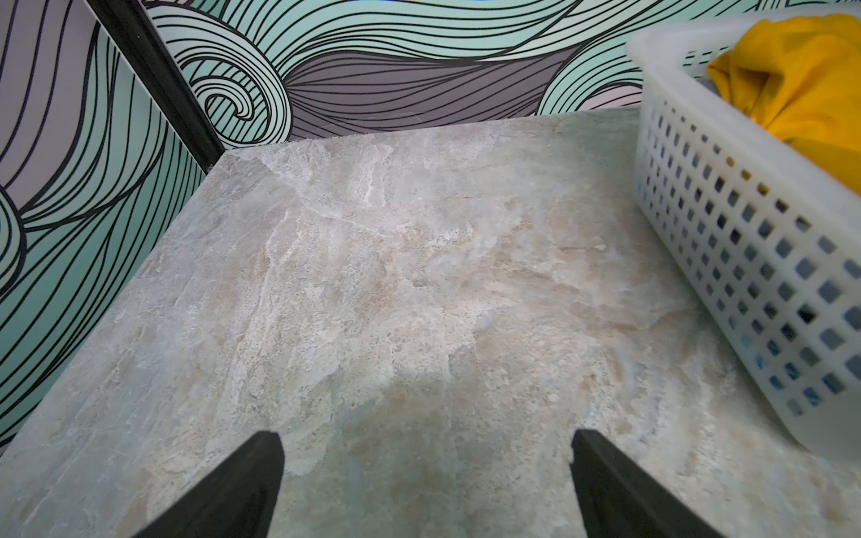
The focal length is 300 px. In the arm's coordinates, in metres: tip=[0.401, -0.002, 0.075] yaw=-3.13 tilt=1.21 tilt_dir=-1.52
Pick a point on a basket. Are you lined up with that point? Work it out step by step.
Basket: pixel (728, 243)
Where the gripper would land, going straight down: (441, 482)
Offset right in the image ~ 0.147 m
Offset up in the image ~ 0.080 m
Image right, in the arm's axes = (cos(yaw), sin(yaw)) = (cos(-3.13), sin(-3.13)) = (-1.000, -0.012)
Image up, in the arm's axes = (-sin(yaw), cos(yaw)) = (0.012, -1.000)
Move = offset right * image right + offset up * image up = 0.147 * (-1.000, -0.012) + 0.080 * (0.012, -1.000) = (-0.146, -0.082) m
Goal = tip + move = (0.401, -0.002) + (-0.146, -0.082) = (0.255, -0.084) m
Distance to move = sqrt((-0.146)**2 + (-0.082)**2) = 0.167 m
Lined up (within 0.02 m)? 0.167 >= 0.02, so no
